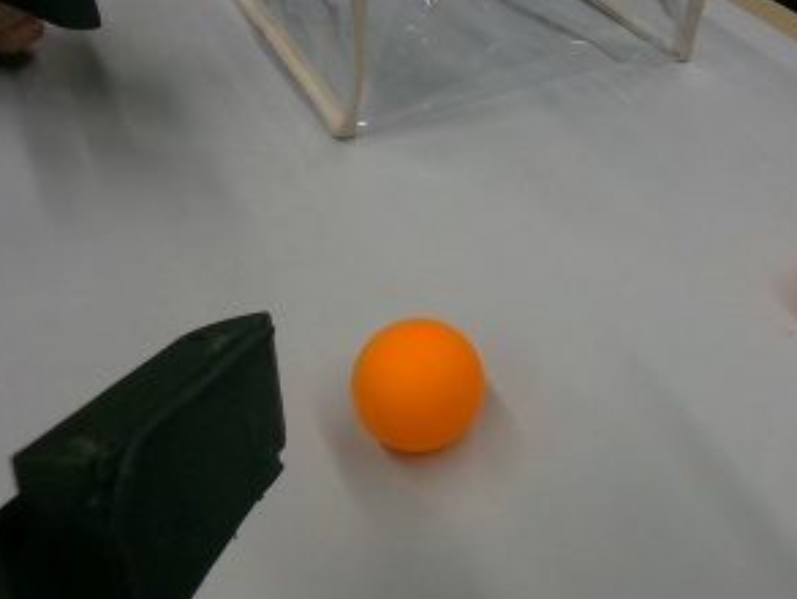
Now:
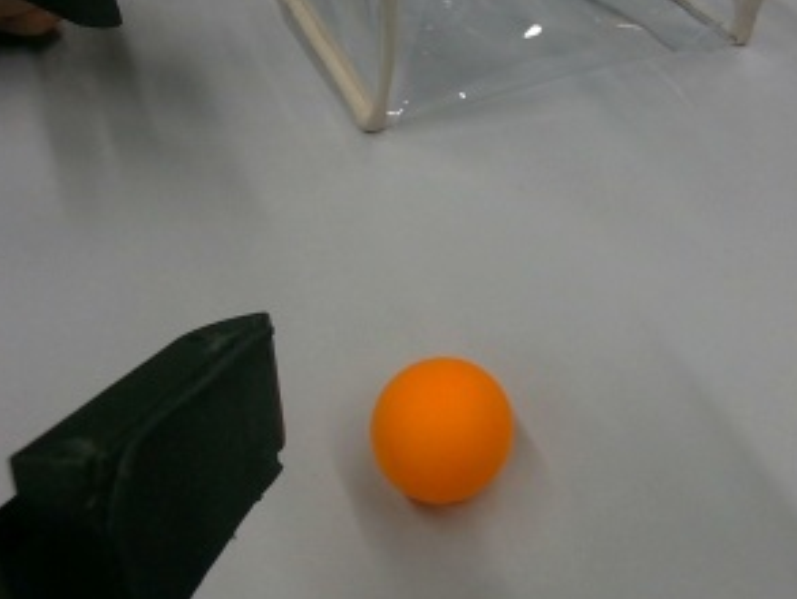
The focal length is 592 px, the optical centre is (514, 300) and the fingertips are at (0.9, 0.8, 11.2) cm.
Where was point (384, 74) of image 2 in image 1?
[355, 88]
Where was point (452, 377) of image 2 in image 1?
[428, 335]
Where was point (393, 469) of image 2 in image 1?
[373, 420]
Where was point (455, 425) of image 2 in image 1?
[431, 374]
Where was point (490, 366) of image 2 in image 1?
[463, 328]
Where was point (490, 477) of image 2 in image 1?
[465, 426]
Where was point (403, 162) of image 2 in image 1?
[375, 165]
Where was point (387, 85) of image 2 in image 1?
[358, 98]
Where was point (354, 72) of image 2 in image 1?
[326, 86]
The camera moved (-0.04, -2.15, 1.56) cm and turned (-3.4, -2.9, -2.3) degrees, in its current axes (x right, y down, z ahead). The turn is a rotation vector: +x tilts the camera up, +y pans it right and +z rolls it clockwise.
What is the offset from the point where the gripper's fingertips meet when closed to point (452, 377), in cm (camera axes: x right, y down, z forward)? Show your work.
Match in image 1: (428, 335)
Lens distortion: small
With the camera's turn undone = (428, 335) rotated by (3.4, 2.9, 2.3) degrees = (458, 297)
Parallax in y = 297 − 377 = -80 px
Pixels from centre = 297 − 300 = -3 px
Depth = (focal length × move down − pixels from centre × move ahead) / parallax = (592 × (-2.15) − (-3) × 1.56) / (-80) = (-1272.8 − (-4.68)) / (-80) = -1268.12 / (-80) = 15.9 cm
Right of the camera = (x − centre x) × depth / focal length = (452 − 514) × 15.9 / 592 = -1.7 cm
Down from the camera = (y − centre y) × depth / focal length = (377 − 300) × 15.9 / 592 = 2.1 cm
From the fingertips = (right, down, depth) − fingertips = (-1.7, 2.1, 15.9) − (0.9, 0.8, 11.2) = (-2.6, 1.3, 4.7) cm
Would closing now pinch that exact spot? no
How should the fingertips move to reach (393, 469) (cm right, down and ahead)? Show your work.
Match in image 1: (373, 420)
Lens distortion: small
With the camera's turn undone = (373, 420) rotated by (3.4, 2.9, 2.3) degrees = (402, 378)
Parallax in y = 378 − 469 = -91 px
Pixels from centre = 378 − 300 = 78 px
Depth = (focal length × move down − pixels from centre × move ahead) / parallax = (592 × (-2.15) − 78 × 1.56) / (-91) = (-1272.8 − 121.68) / (-91) = -1394.48 / (-91) = 15.3 cm
Right of the camera = (x − centre x) × depth / focal length = (393 − 514) × 15.3 / 592 = -3.1 cm
Down from the camera = (y − centre y) × depth / focal length = (469 − 300) × 15.3 / 592 = 4.4 cm
From the fingertips = (right, down, depth) − fingertips = (-3.1, 4.4, 15.3) − (0.9, 0.8, 11.2) = (-4.0, 3.6, 4.1) cm
Would closing now pinch that exact spot? no
